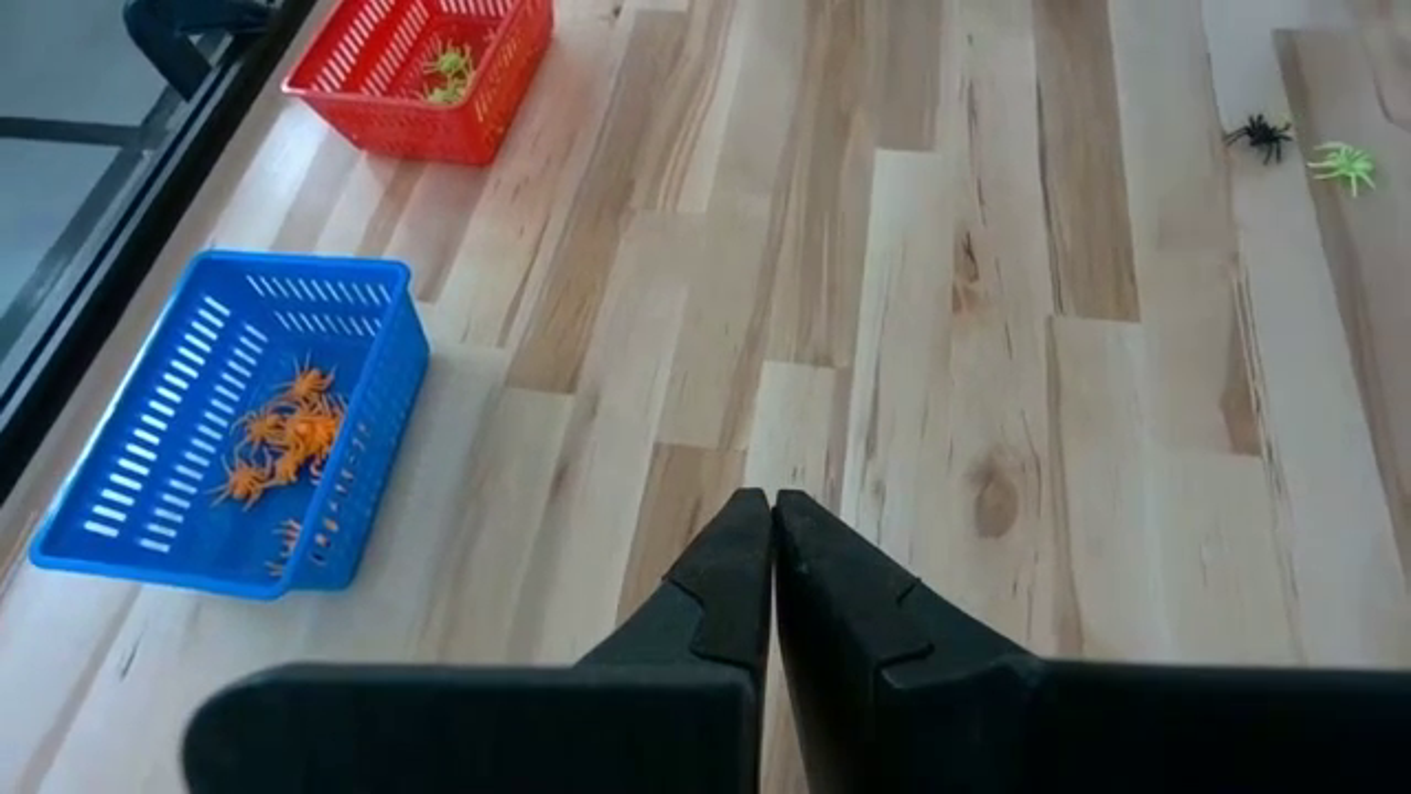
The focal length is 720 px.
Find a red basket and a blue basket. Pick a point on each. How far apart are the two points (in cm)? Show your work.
Red basket: pixel (431, 65), depth ≈ 46.5 cm
Blue basket: pixel (232, 431), depth ≈ 35.2 cm
Offset across the image ≈ 24.2 cm
Depth offset = 46.5 − 35.2 = 11.3 cm
Total distance = √(offset across the image² + depth offset²) = √(24.2² + 11.3²) = 26.7 cm
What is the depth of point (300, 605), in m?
0.317
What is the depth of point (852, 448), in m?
0.326
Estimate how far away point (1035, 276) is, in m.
0.357
